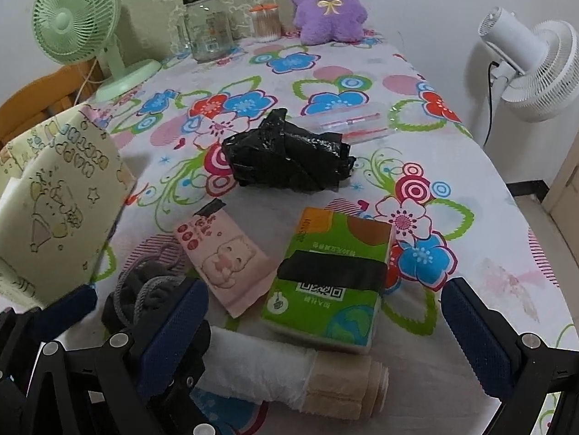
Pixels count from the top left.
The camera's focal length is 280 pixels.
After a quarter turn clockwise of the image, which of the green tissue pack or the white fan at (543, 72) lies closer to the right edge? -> the white fan
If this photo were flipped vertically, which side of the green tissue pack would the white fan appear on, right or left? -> right
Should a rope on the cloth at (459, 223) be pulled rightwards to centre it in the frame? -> no
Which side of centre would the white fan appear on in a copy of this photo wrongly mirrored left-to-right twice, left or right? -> right
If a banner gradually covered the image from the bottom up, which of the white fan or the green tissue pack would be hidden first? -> the green tissue pack
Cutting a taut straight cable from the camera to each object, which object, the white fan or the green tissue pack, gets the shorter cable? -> the green tissue pack
